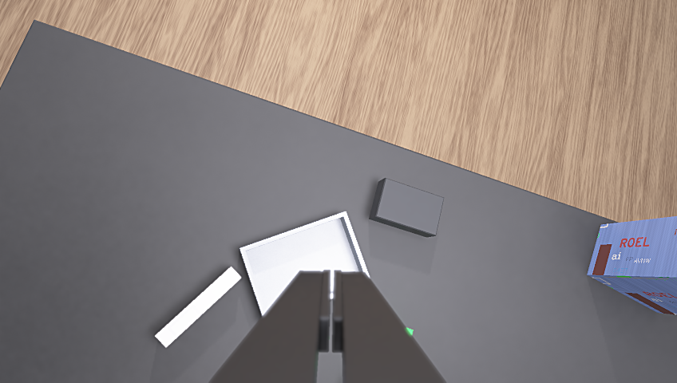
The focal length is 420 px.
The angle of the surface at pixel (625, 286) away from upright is 0 deg.
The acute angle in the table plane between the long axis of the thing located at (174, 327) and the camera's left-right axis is 44 deg.
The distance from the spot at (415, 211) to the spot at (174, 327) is 19.6 cm.
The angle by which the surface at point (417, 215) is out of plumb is 90 deg.
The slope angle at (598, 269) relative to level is 90 deg.
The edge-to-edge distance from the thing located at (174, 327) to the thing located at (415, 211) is 11.1 cm.
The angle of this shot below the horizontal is 73 deg.
